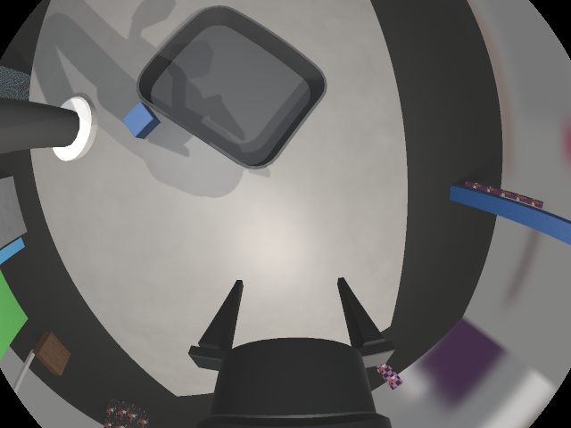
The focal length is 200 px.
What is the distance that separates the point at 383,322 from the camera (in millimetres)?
465

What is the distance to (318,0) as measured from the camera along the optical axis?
0.198 meters

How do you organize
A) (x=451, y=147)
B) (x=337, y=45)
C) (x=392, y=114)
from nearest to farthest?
1. (x=337, y=45)
2. (x=392, y=114)
3. (x=451, y=147)

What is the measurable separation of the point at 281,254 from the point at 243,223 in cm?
7.8

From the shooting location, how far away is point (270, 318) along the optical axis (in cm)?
33.5

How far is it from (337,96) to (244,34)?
164 millimetres

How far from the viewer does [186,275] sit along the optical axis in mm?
266

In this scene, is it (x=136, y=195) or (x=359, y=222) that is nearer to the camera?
(x=136, y=195)

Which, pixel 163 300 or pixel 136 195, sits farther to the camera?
pixel 163 300

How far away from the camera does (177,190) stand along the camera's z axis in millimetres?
233

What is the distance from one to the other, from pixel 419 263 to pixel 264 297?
1885 millimetres

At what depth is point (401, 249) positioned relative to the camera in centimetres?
39.3

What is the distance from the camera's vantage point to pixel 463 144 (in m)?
1.431

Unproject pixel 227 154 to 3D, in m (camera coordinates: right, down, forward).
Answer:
(-0.061, -0.062, 0.199)

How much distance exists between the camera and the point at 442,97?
1.196 metres

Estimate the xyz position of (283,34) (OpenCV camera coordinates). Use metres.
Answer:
(-0.003, -0.258, 0.209)

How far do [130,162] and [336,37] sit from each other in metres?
0.357
